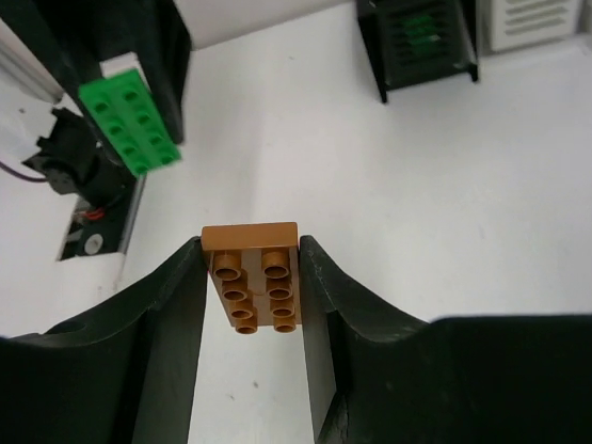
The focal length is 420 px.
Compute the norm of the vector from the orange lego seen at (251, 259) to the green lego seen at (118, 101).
4.8 inches

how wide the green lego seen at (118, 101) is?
1.1 inches

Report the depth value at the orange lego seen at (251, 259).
5.6 inches

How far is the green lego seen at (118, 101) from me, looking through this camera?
8.4 inches

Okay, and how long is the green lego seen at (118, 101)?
2.1 inches

